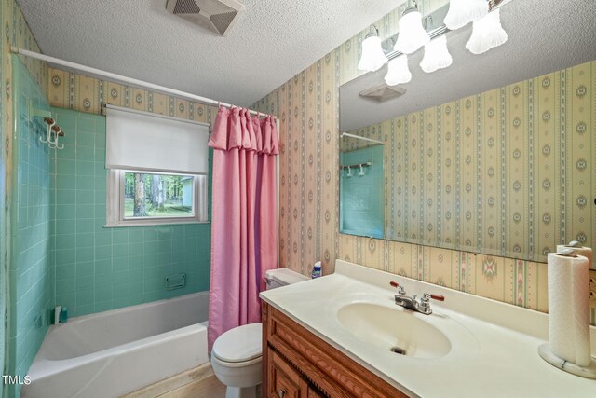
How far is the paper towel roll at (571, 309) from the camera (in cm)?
62.9
